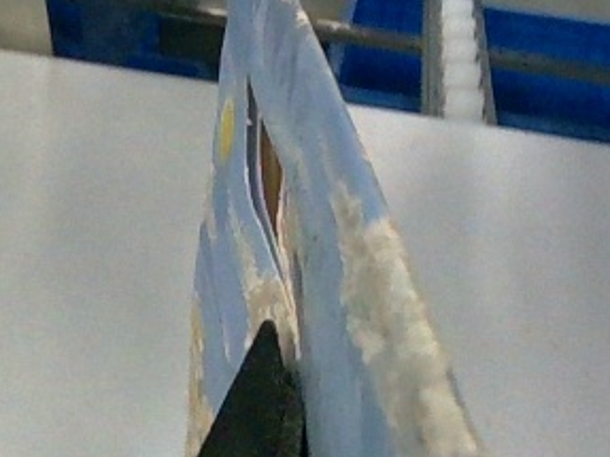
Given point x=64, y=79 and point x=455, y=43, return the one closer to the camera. Point x=64, y=79.
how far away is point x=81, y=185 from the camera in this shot 13.8 inches.
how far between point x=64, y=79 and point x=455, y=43 11.0 inches.
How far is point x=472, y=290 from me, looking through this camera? 13.1 inches.
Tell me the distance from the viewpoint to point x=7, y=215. 13.2 inches.
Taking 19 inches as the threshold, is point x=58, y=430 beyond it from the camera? No.
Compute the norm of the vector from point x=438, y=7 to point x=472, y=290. 13.7 inches.
